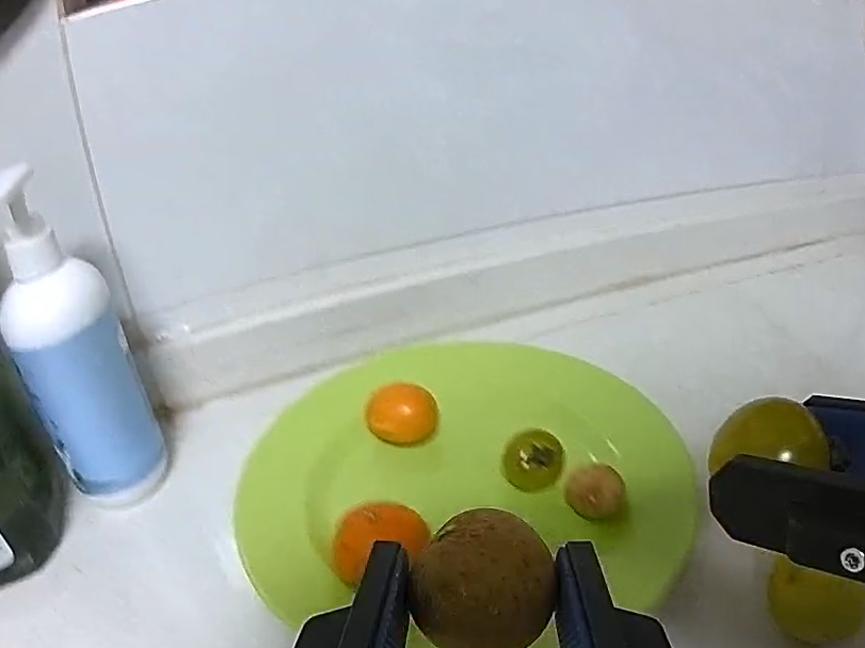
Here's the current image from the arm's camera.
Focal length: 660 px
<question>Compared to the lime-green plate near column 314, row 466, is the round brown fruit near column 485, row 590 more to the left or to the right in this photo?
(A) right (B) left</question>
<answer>(A)</answer>
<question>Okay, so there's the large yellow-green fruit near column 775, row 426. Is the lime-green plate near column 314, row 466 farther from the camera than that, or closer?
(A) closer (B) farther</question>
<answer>(B)</answer>
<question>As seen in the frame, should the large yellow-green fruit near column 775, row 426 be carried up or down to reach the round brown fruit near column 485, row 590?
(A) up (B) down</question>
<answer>(B)</answer>
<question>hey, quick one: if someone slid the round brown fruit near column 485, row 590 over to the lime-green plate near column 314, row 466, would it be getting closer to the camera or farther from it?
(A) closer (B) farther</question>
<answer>(B)</answer>
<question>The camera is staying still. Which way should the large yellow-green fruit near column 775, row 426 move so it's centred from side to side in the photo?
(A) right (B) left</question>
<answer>(B)</answer>
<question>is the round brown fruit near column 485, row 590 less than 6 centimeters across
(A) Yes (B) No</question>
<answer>(A)</answer>
